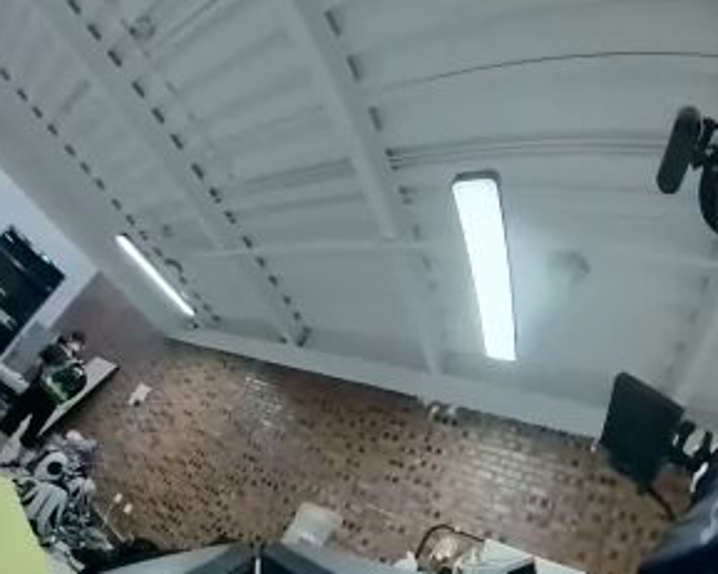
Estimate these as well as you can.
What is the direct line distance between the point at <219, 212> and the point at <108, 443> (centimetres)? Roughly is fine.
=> 319 centimetres.
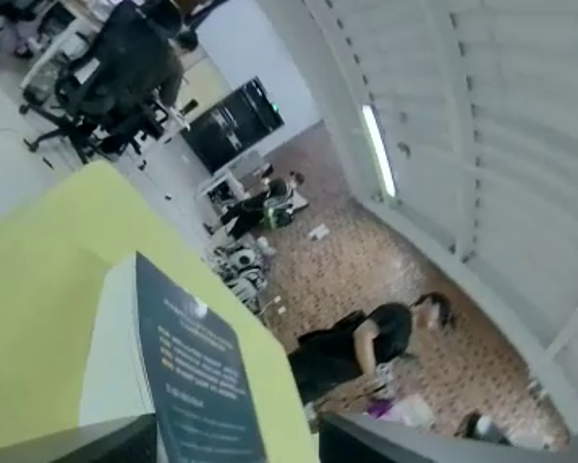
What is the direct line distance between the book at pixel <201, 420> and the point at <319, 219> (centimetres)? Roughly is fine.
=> 467 centimetres.
